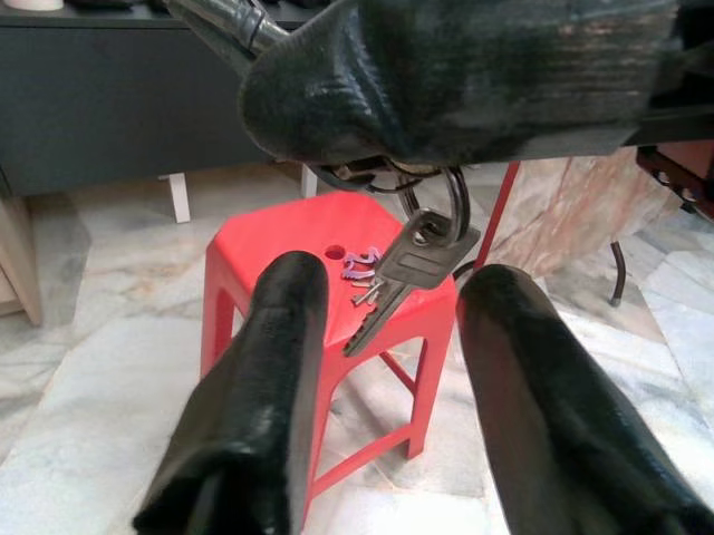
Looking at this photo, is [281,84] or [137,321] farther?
[137,321]

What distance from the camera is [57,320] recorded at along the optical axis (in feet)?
3.42

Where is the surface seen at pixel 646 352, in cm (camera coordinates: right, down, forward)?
(77.6, 23.4, 122.0)

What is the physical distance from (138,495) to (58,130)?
0.73 meters

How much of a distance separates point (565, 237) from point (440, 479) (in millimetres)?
568

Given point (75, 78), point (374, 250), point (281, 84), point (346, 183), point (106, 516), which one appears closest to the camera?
point (281, 84)

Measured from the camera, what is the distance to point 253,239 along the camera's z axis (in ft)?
2.12

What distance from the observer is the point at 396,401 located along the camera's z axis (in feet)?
3.29

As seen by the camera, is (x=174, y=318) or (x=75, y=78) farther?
(x=174, y=318)

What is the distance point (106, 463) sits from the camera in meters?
0.82

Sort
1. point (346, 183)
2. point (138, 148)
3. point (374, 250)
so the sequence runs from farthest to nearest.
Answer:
point (138, 148) > point (374, 250) > point (346, 183)

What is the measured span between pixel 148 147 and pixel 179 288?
0.36 m

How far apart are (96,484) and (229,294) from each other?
1.586 feet

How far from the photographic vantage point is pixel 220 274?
2.086ft

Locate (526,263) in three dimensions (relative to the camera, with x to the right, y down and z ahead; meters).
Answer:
(0.342, -0.007, 0.934)

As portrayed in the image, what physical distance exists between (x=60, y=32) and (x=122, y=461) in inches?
32.00

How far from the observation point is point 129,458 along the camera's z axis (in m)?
0.84

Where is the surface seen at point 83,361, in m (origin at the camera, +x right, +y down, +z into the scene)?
(-0.603, 0.206, 0.972)

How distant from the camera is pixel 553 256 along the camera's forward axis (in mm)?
1002

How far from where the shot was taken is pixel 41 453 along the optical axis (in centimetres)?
82.4

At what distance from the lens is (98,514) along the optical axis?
0.76 metres

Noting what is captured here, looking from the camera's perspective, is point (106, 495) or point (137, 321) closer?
point (106, 495)

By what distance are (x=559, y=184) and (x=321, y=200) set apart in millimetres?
434
